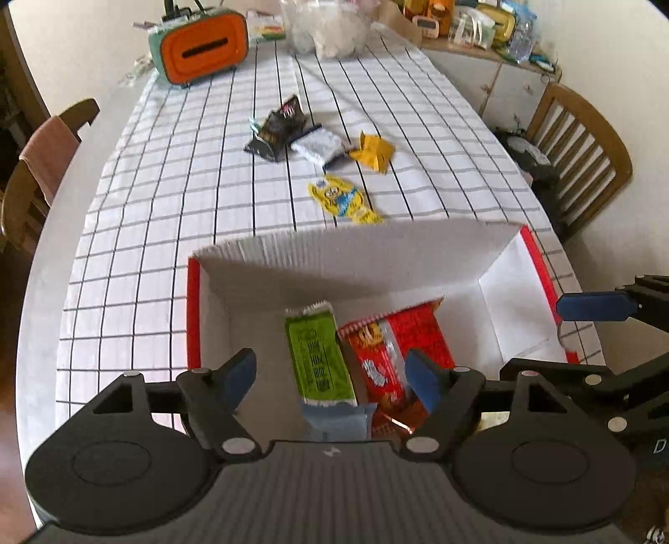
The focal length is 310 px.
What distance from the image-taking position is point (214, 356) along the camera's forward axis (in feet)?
0.71

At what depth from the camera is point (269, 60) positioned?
0.57m

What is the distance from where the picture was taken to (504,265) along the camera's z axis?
0.28 m

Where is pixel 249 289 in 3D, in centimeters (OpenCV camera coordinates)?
(-7.0, 0.9, 26.2)

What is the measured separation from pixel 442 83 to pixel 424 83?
4.8cm

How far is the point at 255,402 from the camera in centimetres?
26.2

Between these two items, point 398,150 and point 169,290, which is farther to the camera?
point 398,150

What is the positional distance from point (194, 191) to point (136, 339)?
206 millimetres

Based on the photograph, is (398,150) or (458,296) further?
(398,150)

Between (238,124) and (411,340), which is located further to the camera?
(238,124)

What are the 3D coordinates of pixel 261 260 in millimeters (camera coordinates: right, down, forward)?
(-53, -14, 234)

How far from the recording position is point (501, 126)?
0.91 m

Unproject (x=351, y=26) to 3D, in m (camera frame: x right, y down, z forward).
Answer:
(0.043, -0.537, 0.507)

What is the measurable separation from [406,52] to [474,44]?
0.893 ft

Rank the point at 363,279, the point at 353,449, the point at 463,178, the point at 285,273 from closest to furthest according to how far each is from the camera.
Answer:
the point at 353,449, the point at 285,273, the point at 363,279, the point at 463,178

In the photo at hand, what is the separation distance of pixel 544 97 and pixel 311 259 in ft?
3.68

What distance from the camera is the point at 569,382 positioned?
99 millimetres

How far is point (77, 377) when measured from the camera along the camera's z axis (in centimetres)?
25.4

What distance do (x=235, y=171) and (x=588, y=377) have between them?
428 mm

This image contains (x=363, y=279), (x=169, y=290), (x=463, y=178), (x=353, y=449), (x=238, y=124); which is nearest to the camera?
(x=353, y=449)

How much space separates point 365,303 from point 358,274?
4.5 cm

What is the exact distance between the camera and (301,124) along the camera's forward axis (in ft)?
1.43

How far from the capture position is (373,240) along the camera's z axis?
0.24 meters
